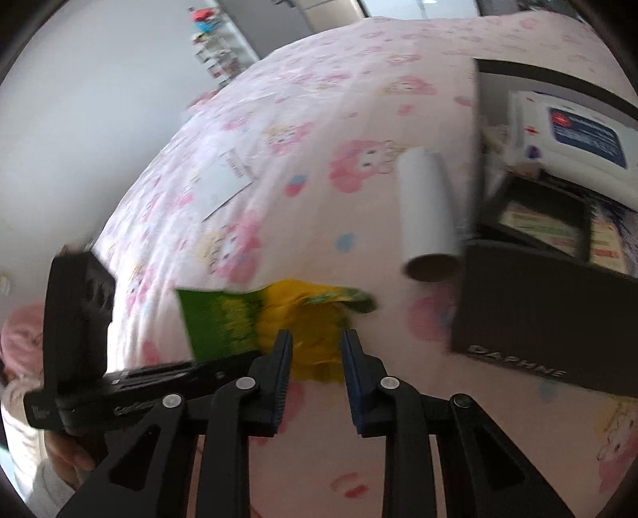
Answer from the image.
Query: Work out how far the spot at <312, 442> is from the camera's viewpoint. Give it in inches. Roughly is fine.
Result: The spot at <312, 442> sits about 5 inches away.
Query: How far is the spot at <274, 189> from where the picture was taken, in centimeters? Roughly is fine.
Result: The camera is 27 centimeters from the spot at <274, 189>.
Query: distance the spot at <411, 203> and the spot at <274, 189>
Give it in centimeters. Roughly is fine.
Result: They're about 17 centimeters apart.
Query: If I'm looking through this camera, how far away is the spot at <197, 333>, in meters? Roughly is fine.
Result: 0.15 meters from the camera.
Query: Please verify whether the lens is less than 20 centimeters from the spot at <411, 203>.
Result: yes
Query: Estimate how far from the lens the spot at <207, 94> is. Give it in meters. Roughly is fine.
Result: Around 1.64 meters.
